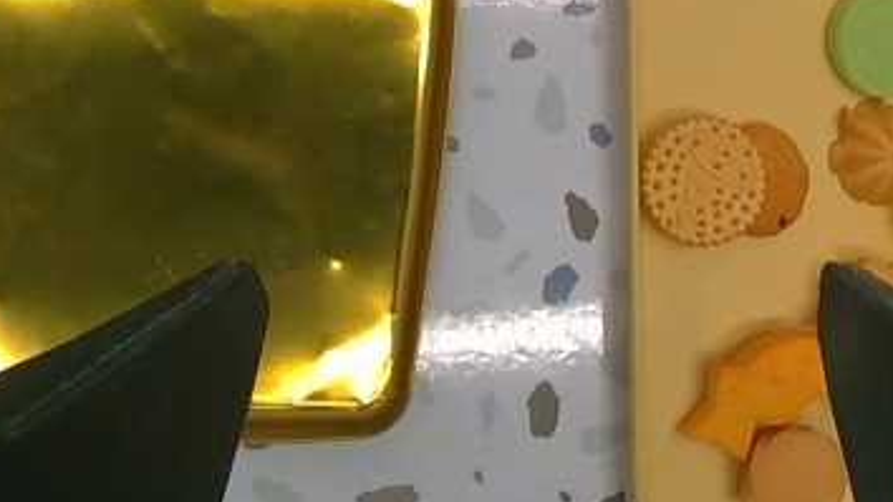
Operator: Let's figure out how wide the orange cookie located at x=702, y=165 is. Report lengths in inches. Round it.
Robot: 2 inches
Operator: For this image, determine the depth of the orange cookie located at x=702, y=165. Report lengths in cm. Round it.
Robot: 36 centimetres
